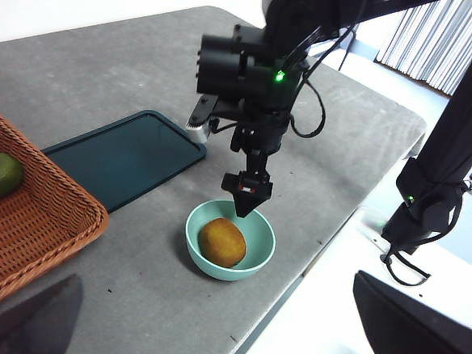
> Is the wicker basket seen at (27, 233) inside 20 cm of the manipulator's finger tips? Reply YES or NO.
NO
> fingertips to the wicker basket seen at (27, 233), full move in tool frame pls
left 0.24 m, down 0.14 m, forward 0.31 m
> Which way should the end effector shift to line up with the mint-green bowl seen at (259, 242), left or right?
right
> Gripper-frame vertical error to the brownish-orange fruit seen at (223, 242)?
down 0.16 m
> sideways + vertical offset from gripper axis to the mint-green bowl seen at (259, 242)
right 0.05 m, down 0.17 m
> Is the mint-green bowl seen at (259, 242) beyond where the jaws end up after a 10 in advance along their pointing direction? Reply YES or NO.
YES
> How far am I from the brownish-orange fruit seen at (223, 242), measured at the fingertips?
0.36 m
